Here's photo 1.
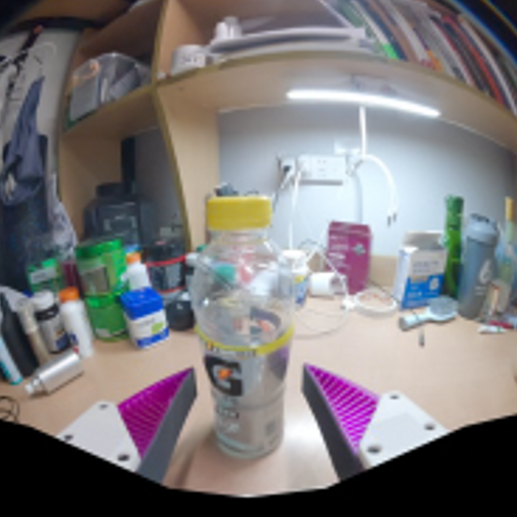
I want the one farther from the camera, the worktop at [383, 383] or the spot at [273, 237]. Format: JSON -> {"value": "spot at [273, 237]"}
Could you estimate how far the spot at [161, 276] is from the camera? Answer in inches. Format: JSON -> {"value_in": 18.4}
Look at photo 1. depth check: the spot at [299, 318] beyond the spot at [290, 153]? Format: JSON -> {"value": false}
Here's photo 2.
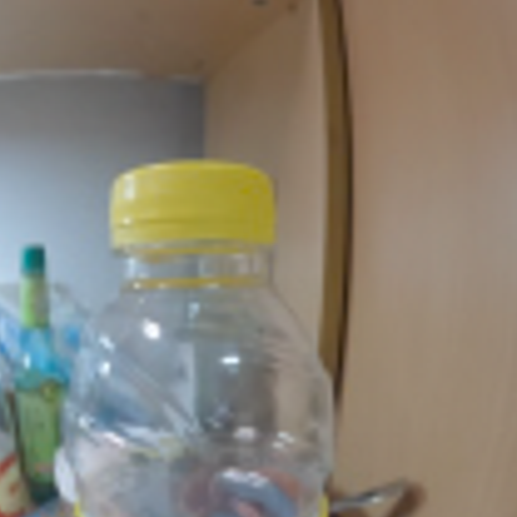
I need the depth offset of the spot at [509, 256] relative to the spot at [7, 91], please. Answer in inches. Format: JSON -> {"value_in": -13.1}
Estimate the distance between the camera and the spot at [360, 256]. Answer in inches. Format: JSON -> {"value_in": 11.5}
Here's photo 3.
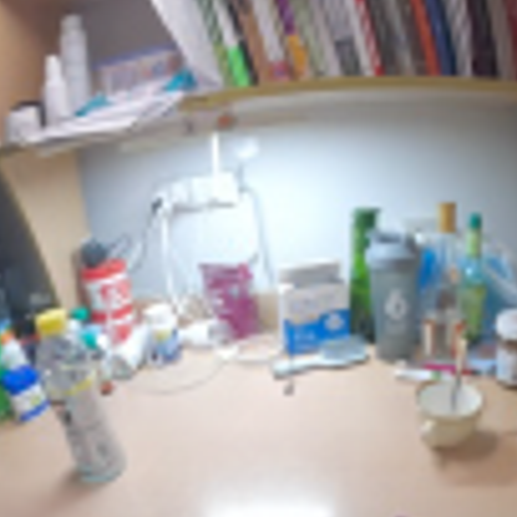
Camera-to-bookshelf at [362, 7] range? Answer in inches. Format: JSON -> {"value_in": 22.0}
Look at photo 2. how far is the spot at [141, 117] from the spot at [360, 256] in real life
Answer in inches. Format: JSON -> {"value_in": 17.6}
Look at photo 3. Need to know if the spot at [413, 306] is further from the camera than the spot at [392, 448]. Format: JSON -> {"value": true}
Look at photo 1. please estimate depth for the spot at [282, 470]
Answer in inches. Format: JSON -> {"value_in": 6.5}
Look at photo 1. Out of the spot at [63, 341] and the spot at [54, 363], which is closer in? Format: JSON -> {"value": "spot at [54, 363]"}
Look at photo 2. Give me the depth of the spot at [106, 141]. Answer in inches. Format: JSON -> {"value_in": 23.2}
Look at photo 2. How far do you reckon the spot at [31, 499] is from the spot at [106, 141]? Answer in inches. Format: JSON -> {"value_in": 18.9}
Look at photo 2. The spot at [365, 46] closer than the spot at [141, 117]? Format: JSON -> {"value": true}
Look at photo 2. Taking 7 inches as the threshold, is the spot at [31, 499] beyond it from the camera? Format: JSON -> {"value": true}
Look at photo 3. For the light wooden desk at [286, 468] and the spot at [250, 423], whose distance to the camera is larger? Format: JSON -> {"value": "spot at [250, 423]"}
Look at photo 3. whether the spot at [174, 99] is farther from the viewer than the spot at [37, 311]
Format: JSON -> {"value": false}
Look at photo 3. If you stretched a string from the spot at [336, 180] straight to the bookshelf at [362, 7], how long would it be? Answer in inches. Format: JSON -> {"value_in": 18.0}
